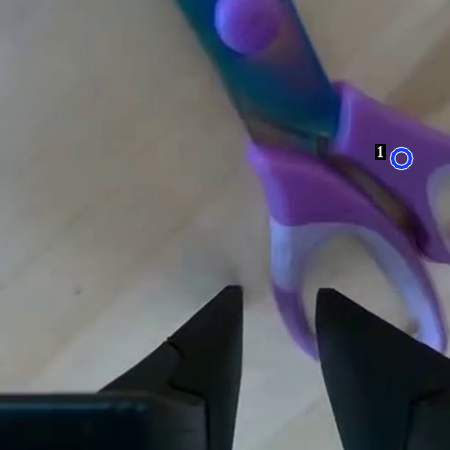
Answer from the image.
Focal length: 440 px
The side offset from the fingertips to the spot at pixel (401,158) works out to two centimetres to the right.
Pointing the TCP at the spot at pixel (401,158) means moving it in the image up.
